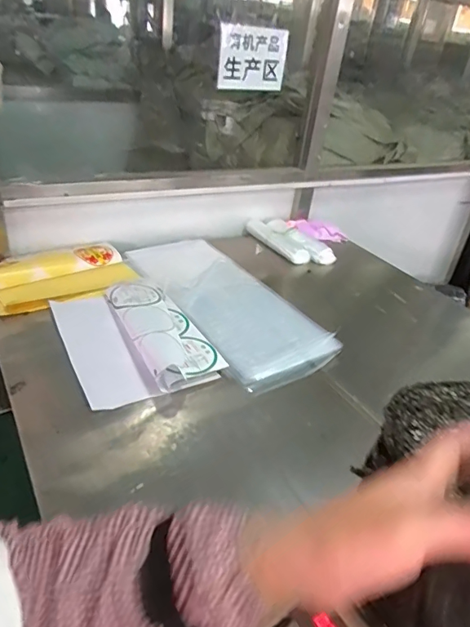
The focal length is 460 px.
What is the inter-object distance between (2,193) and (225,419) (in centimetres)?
105.4

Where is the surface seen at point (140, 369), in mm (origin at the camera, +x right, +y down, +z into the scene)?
(-298, 177, 1470)

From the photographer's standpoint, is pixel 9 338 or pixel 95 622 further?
pixel 9 338

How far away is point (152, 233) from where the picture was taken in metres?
1.963

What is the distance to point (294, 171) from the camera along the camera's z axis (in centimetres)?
216.5

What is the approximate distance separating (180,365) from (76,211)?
838 millimetres

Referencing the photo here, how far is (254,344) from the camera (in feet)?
4.577

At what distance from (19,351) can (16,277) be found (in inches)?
9.49

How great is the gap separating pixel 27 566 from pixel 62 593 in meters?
0.036

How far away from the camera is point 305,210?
2300 mm

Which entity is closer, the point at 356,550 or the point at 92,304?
the point at 356,550

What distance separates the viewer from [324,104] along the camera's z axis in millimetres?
2102

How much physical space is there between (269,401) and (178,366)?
9.89 inches

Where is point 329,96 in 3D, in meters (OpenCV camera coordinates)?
(0.422, -0.970, 2.082)

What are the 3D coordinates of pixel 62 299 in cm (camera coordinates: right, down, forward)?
(-54.4, -4.5, 146.4)

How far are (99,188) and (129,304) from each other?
0.504 meters

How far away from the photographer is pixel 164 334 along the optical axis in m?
1.253

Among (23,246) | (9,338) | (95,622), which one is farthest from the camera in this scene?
(23,246)

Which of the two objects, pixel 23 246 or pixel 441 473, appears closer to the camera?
pixel 441 473

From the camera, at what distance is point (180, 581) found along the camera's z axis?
26.5 centimetres

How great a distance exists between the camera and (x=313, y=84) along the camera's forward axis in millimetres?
2056

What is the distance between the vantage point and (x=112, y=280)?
66.12 inches

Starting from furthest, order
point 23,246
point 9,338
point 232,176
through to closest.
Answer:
point 232,176, point 23,246, point 9,338
